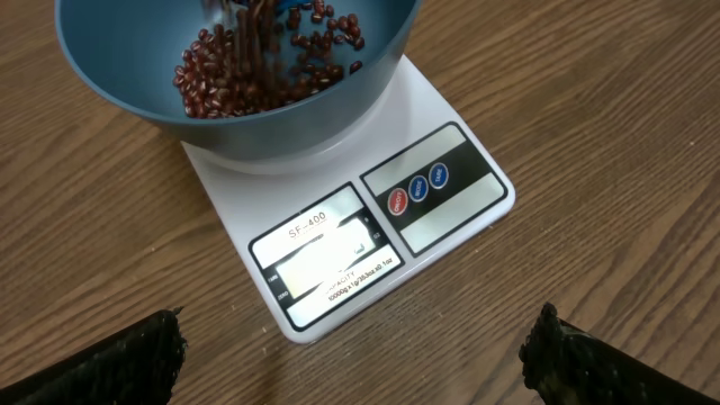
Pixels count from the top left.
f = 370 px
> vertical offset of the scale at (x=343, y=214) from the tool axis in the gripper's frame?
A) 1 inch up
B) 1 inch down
B)
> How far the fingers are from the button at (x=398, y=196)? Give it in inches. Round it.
5 inches
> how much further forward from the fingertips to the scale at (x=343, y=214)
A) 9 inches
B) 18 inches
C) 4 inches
C)
